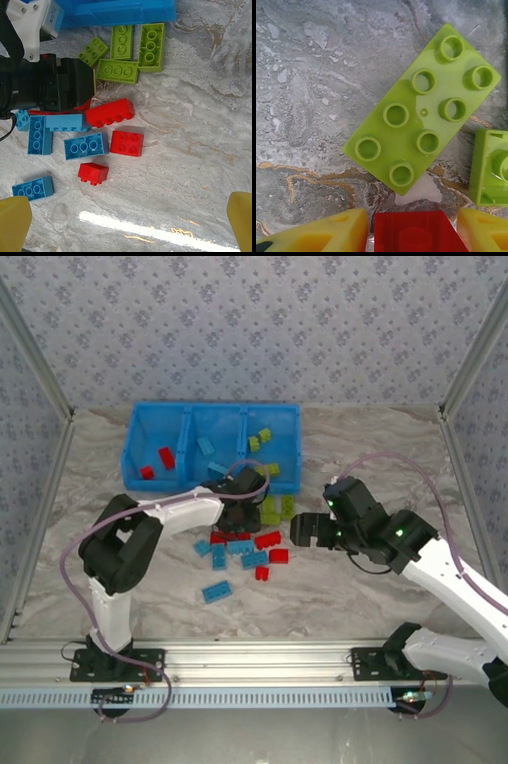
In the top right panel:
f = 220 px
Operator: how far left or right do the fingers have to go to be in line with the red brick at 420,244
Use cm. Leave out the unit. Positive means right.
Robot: 0.3
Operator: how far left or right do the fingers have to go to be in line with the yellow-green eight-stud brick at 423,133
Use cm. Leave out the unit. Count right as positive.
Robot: 0.4
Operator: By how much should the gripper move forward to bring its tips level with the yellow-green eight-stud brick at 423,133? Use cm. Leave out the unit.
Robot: 0.9
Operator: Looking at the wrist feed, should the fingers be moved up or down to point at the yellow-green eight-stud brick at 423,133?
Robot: up
